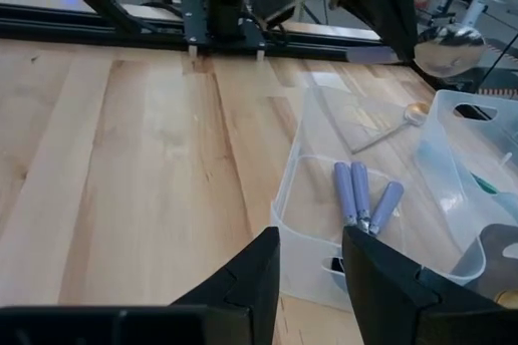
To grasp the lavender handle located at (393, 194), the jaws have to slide right.
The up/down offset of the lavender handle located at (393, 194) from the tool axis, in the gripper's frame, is 7.6 cm down.
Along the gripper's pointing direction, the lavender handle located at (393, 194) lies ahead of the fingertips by 21.9 cm.
